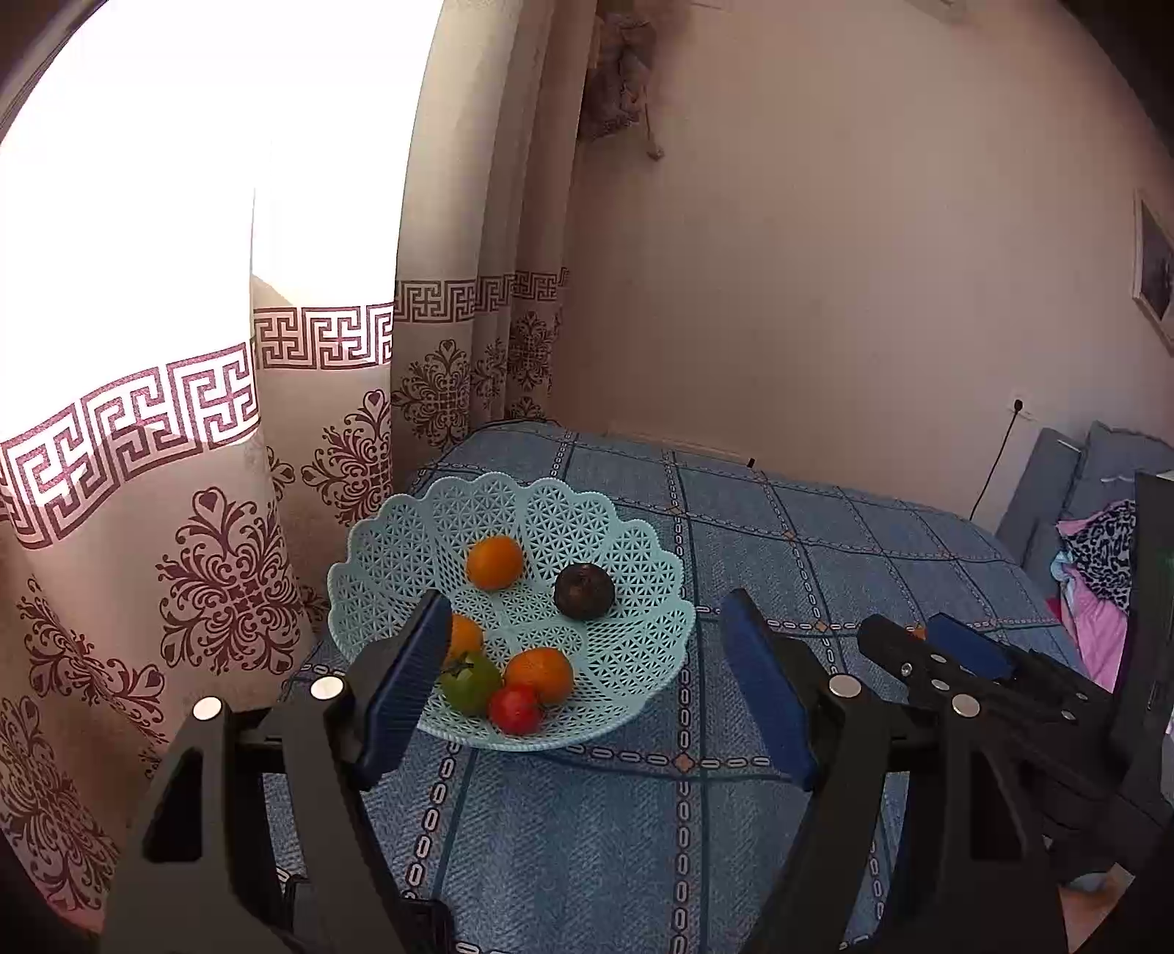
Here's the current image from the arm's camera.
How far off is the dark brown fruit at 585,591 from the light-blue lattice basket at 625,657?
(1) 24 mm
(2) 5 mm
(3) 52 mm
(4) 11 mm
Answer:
3
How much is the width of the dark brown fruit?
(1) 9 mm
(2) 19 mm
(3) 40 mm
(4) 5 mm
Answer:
3
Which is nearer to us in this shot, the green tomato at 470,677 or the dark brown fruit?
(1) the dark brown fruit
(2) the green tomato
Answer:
2
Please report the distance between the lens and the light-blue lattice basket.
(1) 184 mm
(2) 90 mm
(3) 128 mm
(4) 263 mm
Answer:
4
